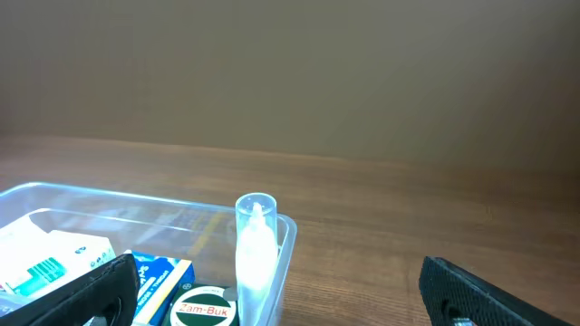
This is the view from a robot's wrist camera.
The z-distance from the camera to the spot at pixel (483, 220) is 431 millimetres.
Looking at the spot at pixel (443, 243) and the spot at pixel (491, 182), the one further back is the spot at pixel (491, 182).
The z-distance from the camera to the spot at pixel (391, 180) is 542 millimetres.
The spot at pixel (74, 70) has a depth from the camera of 658 millimetres.
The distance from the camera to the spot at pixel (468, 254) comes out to 367 millimetres.
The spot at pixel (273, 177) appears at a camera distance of 552 millimetres.
